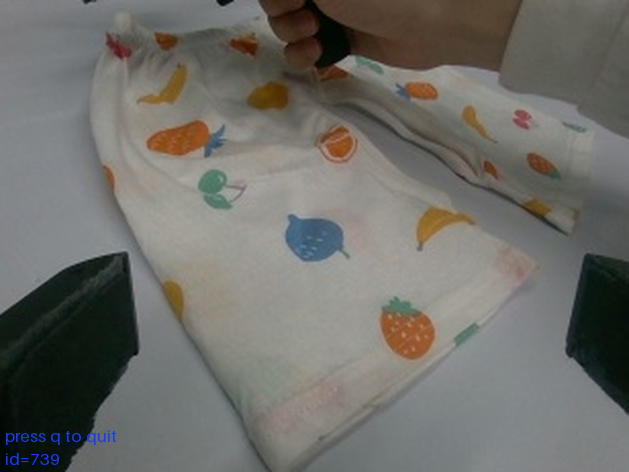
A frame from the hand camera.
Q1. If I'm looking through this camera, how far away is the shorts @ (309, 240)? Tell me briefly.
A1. Approximately 20.2 cm.

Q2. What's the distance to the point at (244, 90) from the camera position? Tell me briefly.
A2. Its depth is about 28.3 cm.

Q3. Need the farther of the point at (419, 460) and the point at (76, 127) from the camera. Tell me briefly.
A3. The point at (76, 127) is farther.

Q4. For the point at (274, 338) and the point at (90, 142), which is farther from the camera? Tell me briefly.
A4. The point at (90, 142).

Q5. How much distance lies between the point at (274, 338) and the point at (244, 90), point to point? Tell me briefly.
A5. The distance is about 18.0 cm.

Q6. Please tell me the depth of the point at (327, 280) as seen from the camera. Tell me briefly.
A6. Roughly 18.8 cm.

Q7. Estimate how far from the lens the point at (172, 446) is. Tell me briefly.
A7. That's 13.0 cm.

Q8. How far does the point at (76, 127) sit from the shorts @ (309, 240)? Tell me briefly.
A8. I'd say 13.6 cm.

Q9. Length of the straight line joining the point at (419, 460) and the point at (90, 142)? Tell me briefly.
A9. It comes to 20.4 cm.

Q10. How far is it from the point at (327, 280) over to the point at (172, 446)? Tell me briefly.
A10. Straight line: 8.7 cm.

